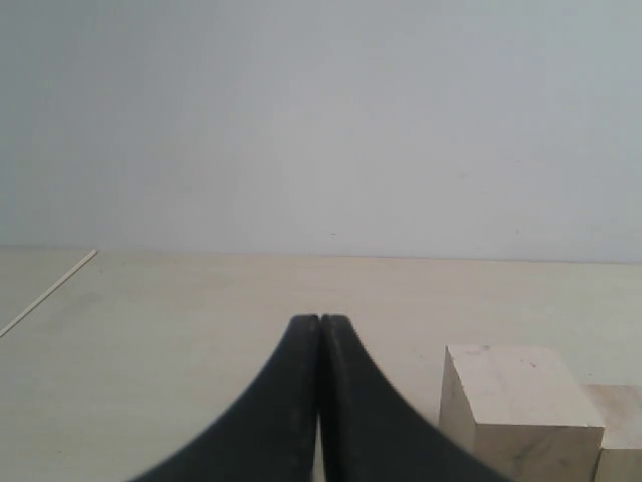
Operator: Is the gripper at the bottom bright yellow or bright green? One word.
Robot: Black
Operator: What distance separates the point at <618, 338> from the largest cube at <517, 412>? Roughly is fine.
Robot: 287 millimeters
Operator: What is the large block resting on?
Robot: The pale wooden surface
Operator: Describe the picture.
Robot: A dark two-fingered gripper points over a pale wooden surface with a light block at the lower right, a thin pale strip at the left and a plain grey-white wall behind.
